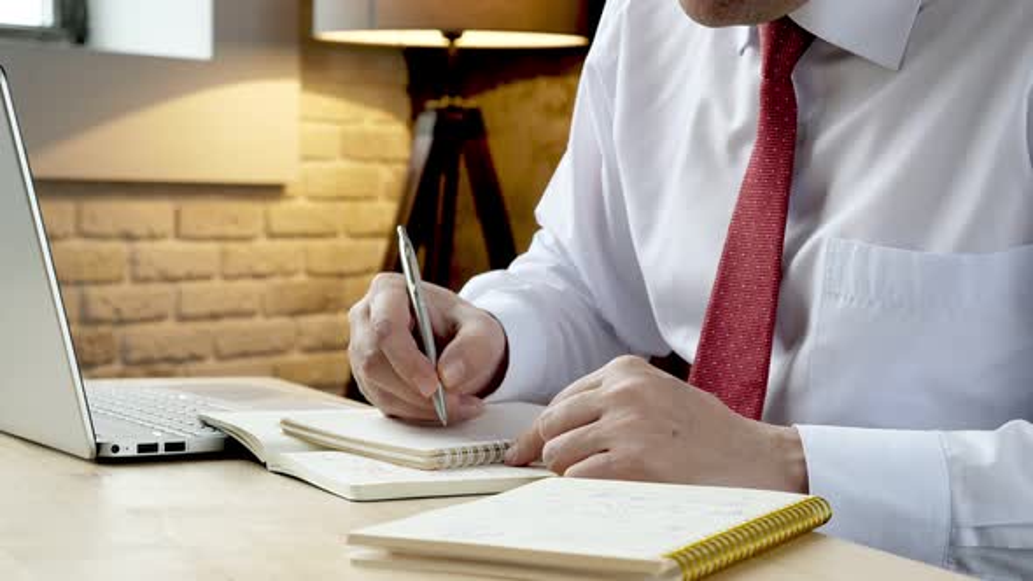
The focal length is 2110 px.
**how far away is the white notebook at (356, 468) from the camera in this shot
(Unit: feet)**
4.1

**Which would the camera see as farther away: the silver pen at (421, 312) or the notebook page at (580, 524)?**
silver pen

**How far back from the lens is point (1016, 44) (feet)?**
4.5

